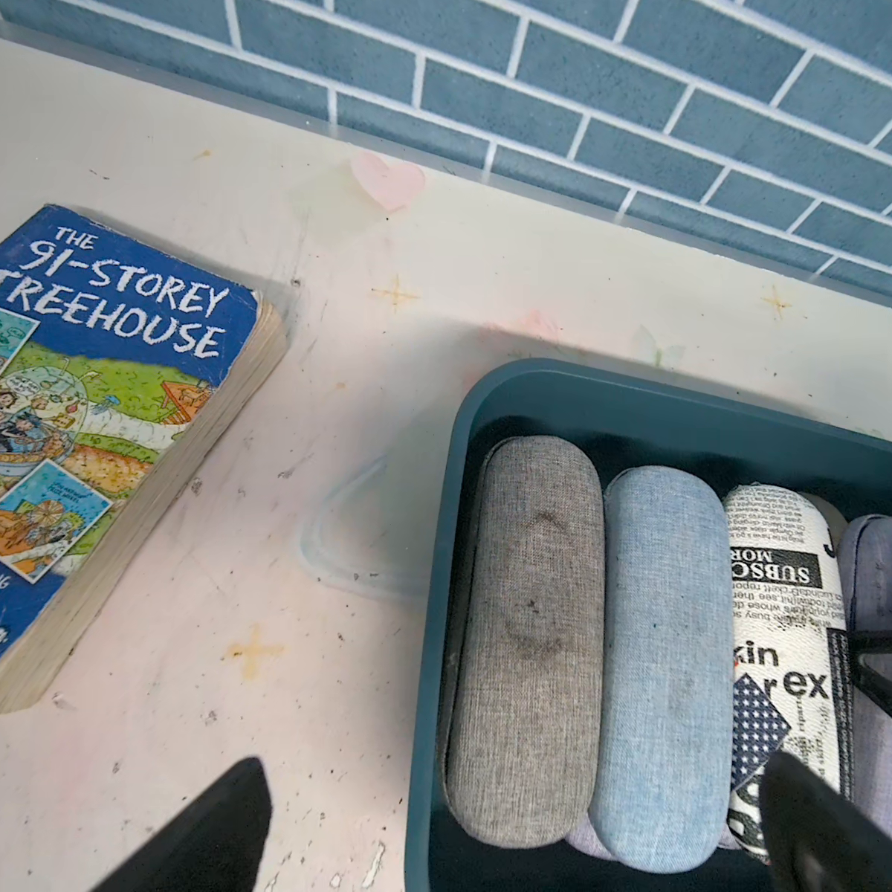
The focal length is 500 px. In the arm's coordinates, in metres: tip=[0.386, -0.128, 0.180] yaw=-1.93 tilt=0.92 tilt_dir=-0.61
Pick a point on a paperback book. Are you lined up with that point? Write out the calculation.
Paperback book: pixel (16, 439)
Where the gripper would land if lowered straight down: (433, 733)
Gap right in the image ~ -0.179 m
Gap up in the image ~ 0.109 m
Image right, in the arm's axes = (cos(yaw), sin(yaw)) = (cos(-1.93), sin(-1.93)) = (-0.352, -0.936)
Image up, in the arm's axes = (-sin(yaw), cos(yaw)) = (0.936, -0.352)
Move = gap right * image right + gap up * image up = -0.179 * (-0.352, -0.936) + 0.109 * (0.936, -0.352) = (0.165, 0.129) m
Target = tip + move = (0.386, -0.128) + (0.165, 0.129) = (0.551, 0.001) m
Length of the move = sqrt(0.165**2 + 0.129**2) = 0.209 m
Lined up (within 0.02 m)? 0.209 >= 0.02, so no
